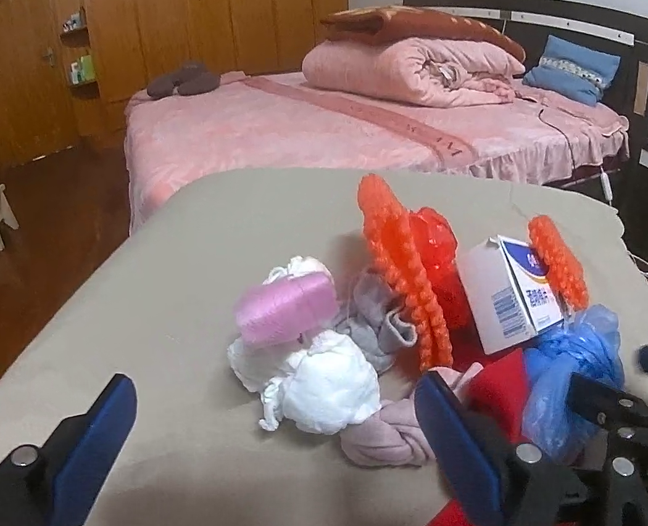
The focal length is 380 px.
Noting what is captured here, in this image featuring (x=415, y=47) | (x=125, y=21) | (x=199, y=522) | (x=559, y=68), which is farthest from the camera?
(x=125, y=21)

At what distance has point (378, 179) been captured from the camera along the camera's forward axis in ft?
0.944

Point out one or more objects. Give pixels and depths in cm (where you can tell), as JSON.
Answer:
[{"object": "blue plastic bag", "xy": [577, 361]}, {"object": "beige worktop", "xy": [127, 345], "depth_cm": 23.7}]

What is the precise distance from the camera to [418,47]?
1.004 m

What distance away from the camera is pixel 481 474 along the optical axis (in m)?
0.070

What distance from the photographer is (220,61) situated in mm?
2755

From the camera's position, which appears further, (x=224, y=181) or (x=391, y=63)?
(x=391, y=63)

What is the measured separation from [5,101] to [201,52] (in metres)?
1.924

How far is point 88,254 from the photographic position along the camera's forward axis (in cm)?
136.1

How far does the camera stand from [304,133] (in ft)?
2.791

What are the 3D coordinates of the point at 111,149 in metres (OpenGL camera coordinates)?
(-1.714, 0.953, -2.647)

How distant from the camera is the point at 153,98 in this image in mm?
1580

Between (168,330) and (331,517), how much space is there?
171 mm

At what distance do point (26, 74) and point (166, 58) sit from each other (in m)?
1.393

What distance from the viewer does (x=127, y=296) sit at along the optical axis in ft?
0.920

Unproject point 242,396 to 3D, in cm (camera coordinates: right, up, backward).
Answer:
(-4.6, -7.8, -20.8)

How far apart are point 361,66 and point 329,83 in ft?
0.755

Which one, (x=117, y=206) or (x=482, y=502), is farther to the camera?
(x=117, y=206)
